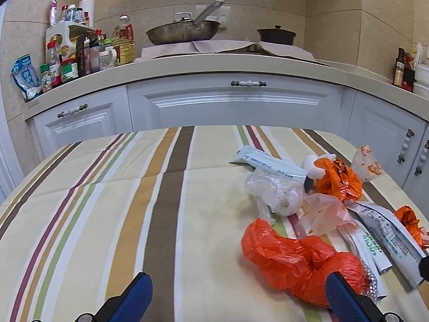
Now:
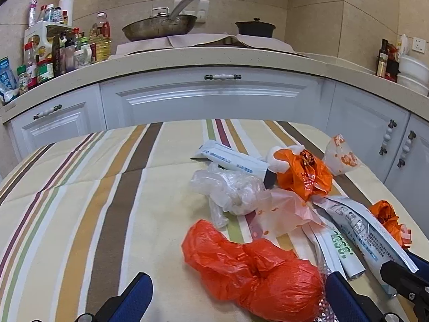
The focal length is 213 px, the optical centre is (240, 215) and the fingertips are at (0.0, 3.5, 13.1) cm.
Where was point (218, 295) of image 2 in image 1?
[277, 284]
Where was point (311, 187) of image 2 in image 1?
[345, 193]
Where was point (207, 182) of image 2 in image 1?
[261, 184]
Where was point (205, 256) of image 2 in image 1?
[268, 249]
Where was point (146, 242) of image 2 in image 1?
[197, 238]
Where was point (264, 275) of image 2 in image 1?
[317, 266]
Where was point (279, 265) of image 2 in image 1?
[331, 256]
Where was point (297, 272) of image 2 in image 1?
[346, 262]
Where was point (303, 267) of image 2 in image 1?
[351, 258]
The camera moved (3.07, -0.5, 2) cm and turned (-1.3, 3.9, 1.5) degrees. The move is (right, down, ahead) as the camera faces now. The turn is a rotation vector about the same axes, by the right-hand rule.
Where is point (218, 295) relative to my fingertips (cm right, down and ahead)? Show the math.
In image 1: (277, 284)
Lens distortion: small
Corrected for the turn = (277, 284) rotated by (1.3, -3.9, -1.5) degrees = (264, 277)
Disparity in x = 264 - 218 = 46 px
Pixels from centre = 264 - 240 = 24 px
Depth = (focal length * move right - pixels from centre * move ahead) / disparity = (213 * 3.07 - 24 * 2) / 46 = (653.91 - 48) / 46 = 605.91 / 46 = 13.2 cm
Right of the camera: about -1.4 cm
Down from the camera: about 5.2 cm
From the fingertips = (right, down, depth) - fingertips = (-1.4, 5.2, 13.2) - (0.0, 3.5, 13.1) = (-1.4, 1.7, 0.1) cm
Between the fingers? maybe
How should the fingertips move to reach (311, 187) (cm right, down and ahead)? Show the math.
In image 1: (345, 193)
Lens distortion: too large to triangulate
Estimated depth: about 20.2 cm
Right of the camera: about 7.1 cm
Down from the camera: about -2.8 cm
From the fingertips = (right, down, depth) - fingertips = (7.1, -2.8, 20.2) - (0.0, 3.5, 13.1) = (7.1, -6.3, 7.1) cm
Between the fingers? no
